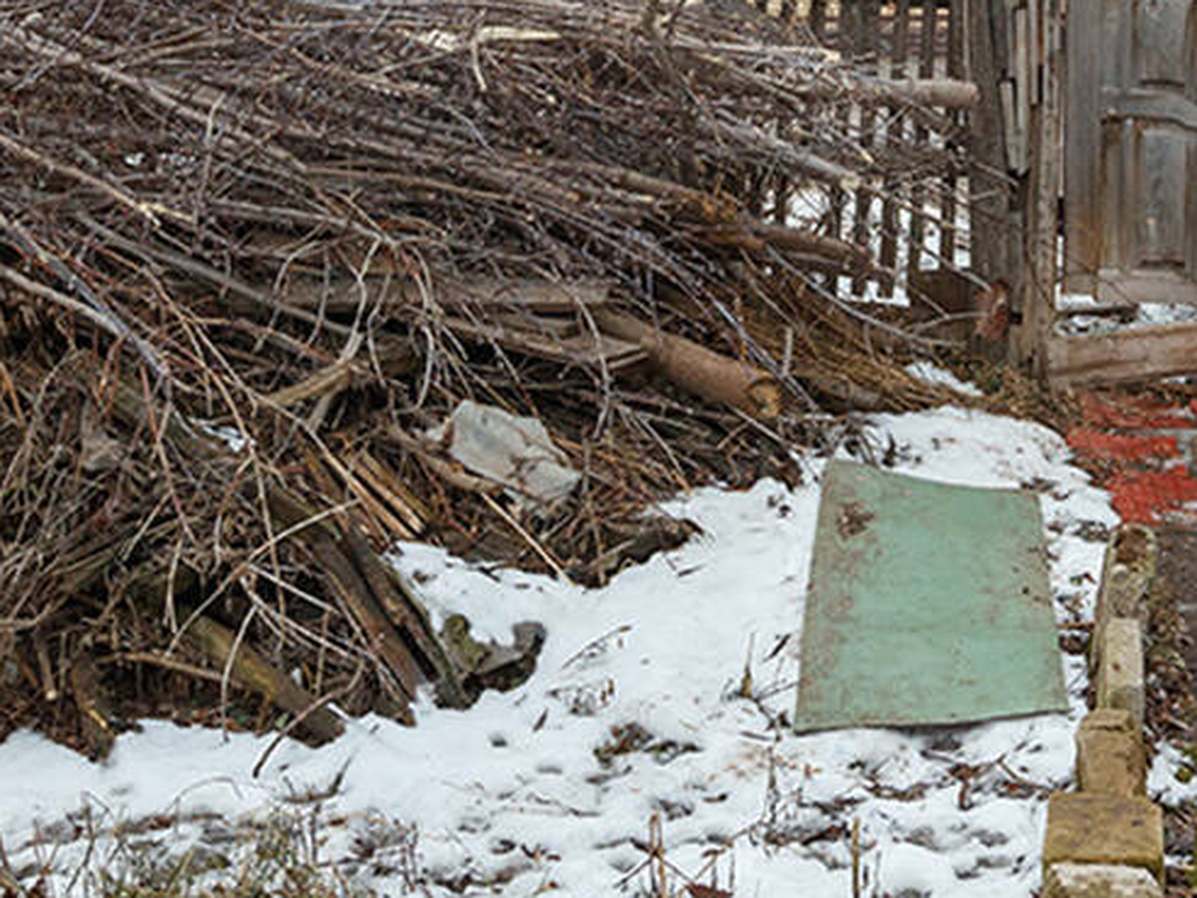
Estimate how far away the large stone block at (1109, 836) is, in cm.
350.6
